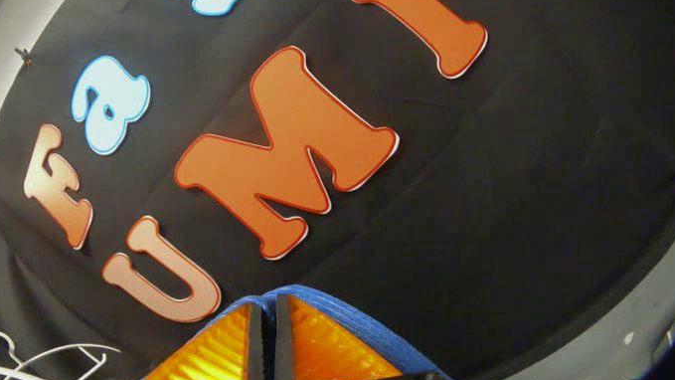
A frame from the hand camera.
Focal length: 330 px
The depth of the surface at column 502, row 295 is 31.0 inches.
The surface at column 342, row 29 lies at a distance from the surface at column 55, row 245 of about 38.6 inches.
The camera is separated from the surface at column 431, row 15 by 23.7 inches.
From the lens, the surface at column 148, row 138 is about 24.6 inches away.
